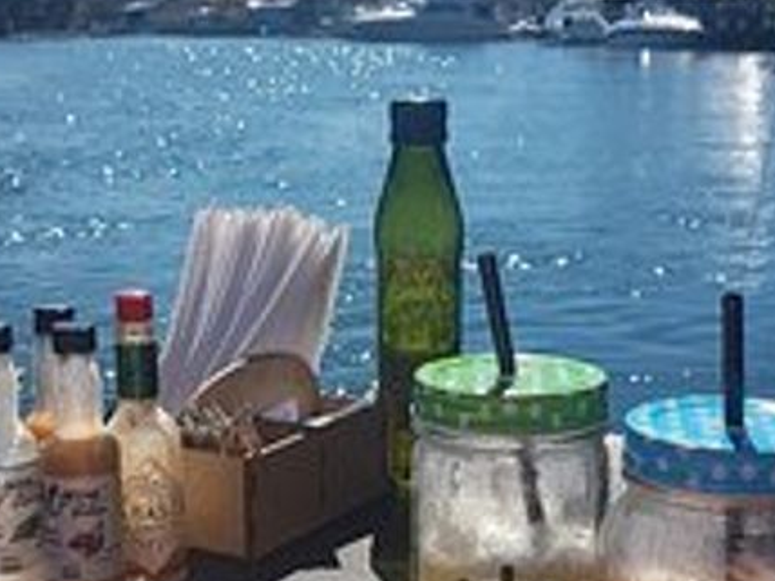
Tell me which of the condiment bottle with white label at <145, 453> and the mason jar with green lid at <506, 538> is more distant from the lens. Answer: The condiment bottle with white label lies farther out.
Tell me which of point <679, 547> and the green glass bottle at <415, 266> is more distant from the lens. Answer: The green glass bottle at <415, 266> lies farther out.
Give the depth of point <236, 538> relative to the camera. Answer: It's about 39.2 in away.
